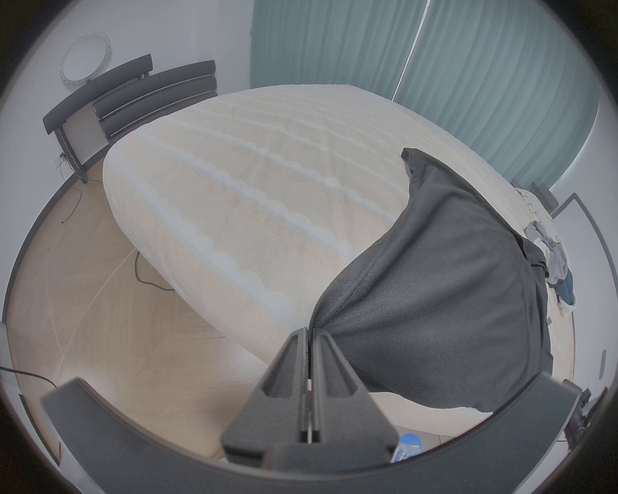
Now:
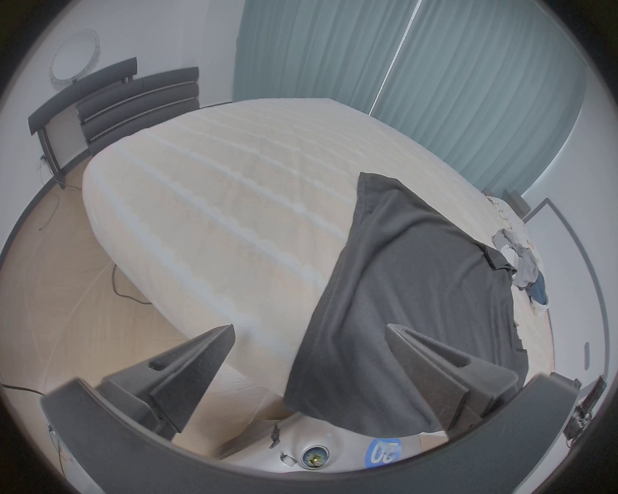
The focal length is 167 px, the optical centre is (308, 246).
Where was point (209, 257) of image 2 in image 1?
[234, 230]
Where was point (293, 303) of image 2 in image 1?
[329, 282]
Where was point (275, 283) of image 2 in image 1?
[308, 259]
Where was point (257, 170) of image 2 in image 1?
[284, 146]
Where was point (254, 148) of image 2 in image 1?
[279, 126]
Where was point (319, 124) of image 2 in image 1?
[344, 106]
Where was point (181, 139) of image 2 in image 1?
[202, 121]
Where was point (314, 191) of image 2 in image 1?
[346, 167]
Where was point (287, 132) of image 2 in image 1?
[311, 113]
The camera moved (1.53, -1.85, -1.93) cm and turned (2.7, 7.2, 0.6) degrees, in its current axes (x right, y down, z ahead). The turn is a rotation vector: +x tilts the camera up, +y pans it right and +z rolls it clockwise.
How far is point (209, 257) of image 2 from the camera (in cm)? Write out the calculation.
Match in image 1: (234, 230)
Lens distortion: too large to triangulate
Depth by eye ≈ 15.6 cm
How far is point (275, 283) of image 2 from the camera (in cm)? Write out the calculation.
Match in image 1: (308, 259)
Lens distortion: small
Corrected for the turn = (308, 259) rotated by (-2.7, -7.2, -0.6) degrees = (287, 267)
Parallax in y = 267 - 283 = -16 px
Pixels from centre = 267 - 246 = 21 px
Depth = (focal length × move down - pixels from centre × move ahead) / parallax = (167 × (-1.85) - 21 × (-1.93)) / (-16) = (-308.95 - (-40.53)) / (-16) = -268.42 / (-16) = 16.8 cm
